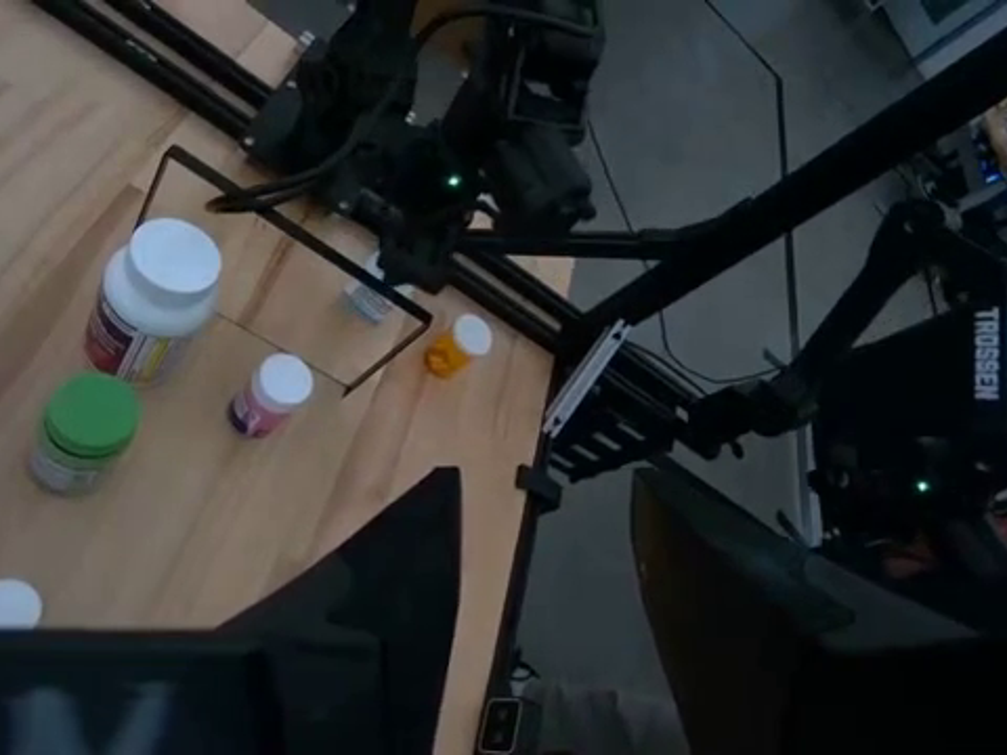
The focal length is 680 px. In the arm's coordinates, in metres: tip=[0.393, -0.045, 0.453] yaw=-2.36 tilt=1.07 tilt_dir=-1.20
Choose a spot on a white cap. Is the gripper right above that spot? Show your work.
White cap: at (5, 607)
Where the gripper would land: (67, 742)
Gap right in the image ≈ -0.062 m
Gap up in the image ≈ 0.049 m
Image right, in the arm's axes = (cos(yaw), sin(yaw)) = (cos(-2.36), sin(-2.36)) = (-0.710, -0.704)
Image up, in the arm's axes = (-sin(yaw), cos(yaw)) = (0.704, -0.710)
Move = gap right × image right + gap up × image up = -0.062 × (-0.710, -0.704) + 0.049 × (0.704, -0.710) = (0.079, 0.009) m
New position = tip + move = (0.393, -0.045) + (0.079, 0.009) = (0.472, -0.036) m
Distance to move = √(0.079² + 0.009²) = 0.080 m
Lined up (within 0.02 m)? 0.080 ≥ 0.02, so no
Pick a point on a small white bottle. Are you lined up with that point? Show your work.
Small white bottle: at (280, 389)
Where the gripper would land: (67, 742)
Gap right in the image ≈ 0.047 m
Gap up in the image ≈ 0.212 m
Image right, in the arm's axes = (cos(yaw), sin(yaw)) = (cos(-2.36), sin(-2.36)) = (-0.710, -0.704)
Image up, in the arm's axes = (-sin(yaw), cos(yaw)) = (0.704, -0.710)
Move = gap right × image right + gap up × image up = 0.047 × (-0.710, -0.704) + 0.212 × (0.704, -0.710) = (0.116, -0.184) m
New position = tip + move = (0.393, -0.045) + (0.116, -0.184) = (0.509, -0.229) m
Distance to move = √(0.116² + (-0.184)²) = 0.218 m
Lined up (within 0.02 m)? 0.218 ≥ 0.02, so no
